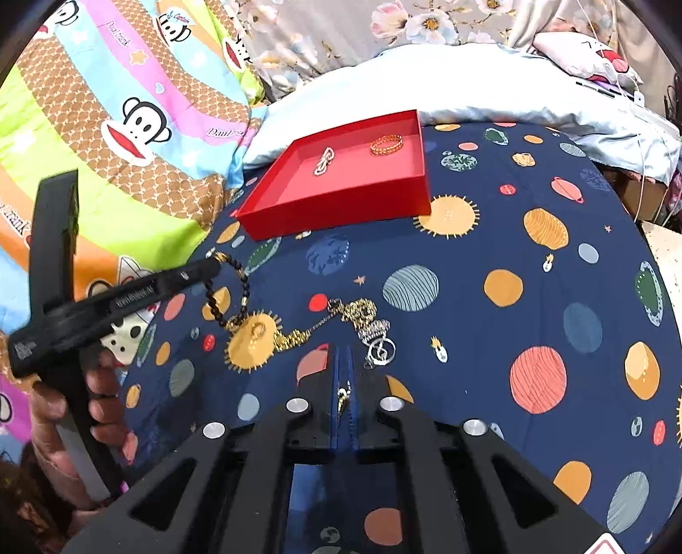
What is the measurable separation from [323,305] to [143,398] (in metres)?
0.281

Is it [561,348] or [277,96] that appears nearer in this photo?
[561,348]

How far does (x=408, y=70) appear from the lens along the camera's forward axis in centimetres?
70.9

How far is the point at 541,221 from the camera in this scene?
0.687ft

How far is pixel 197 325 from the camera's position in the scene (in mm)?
300

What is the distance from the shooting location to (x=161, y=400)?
243mm

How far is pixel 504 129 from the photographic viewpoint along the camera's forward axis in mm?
344

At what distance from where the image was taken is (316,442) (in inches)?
2.58

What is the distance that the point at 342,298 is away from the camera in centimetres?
24.4

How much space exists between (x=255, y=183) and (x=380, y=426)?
21.95 inches

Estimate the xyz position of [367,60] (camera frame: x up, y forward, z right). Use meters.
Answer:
(0.987, 0.912, 0.117)

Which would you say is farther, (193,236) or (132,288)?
(193,236)

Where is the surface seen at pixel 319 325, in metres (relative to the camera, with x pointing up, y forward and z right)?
(-0.043, 0.235, -0.019)

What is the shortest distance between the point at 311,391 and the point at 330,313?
0.498 feet

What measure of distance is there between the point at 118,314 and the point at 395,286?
20.8 centimetres

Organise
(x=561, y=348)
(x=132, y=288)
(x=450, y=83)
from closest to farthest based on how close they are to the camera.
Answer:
(x=132, y=288) < (x=561, y=348) < (x=450, y=83)

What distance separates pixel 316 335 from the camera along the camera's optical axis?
0.753 feet
